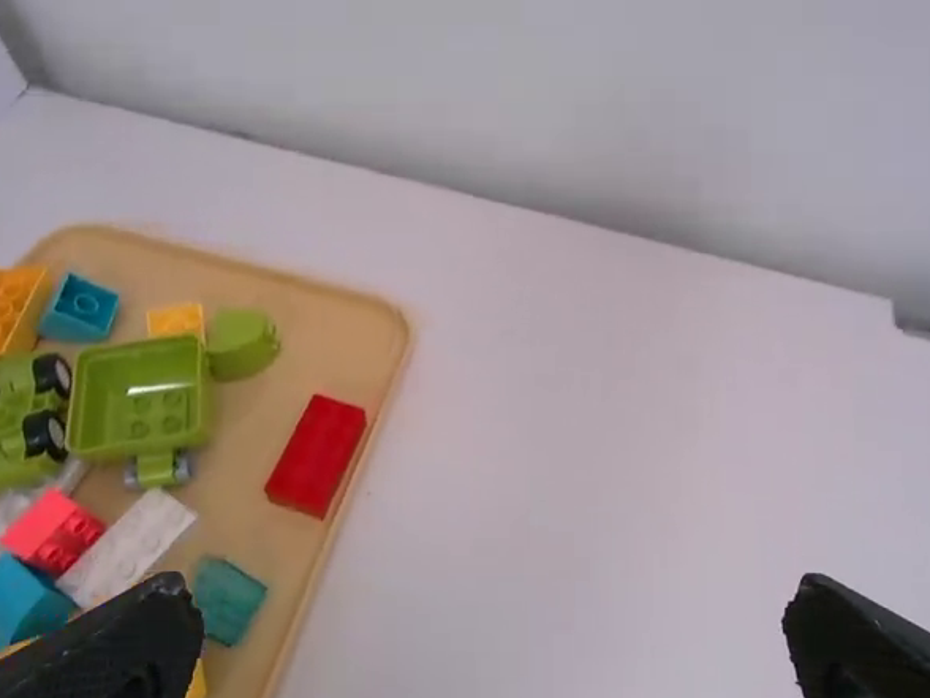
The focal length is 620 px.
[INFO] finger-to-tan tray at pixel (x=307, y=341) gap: 33 centimetres
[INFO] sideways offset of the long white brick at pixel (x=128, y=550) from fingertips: 18 centimetres to the left
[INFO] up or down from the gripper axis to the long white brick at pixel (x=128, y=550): down
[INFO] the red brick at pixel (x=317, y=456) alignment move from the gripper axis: 9 centimetres to the left and 11 centimetres down
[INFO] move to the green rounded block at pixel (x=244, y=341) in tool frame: 14 centimetres to the left, 6 centimetres down and 26 centimetres forward
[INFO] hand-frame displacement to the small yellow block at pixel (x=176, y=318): 19 centimetres to the left, 6 centimetres down and 28 centimetres forward
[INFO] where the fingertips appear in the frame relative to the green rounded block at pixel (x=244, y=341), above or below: below
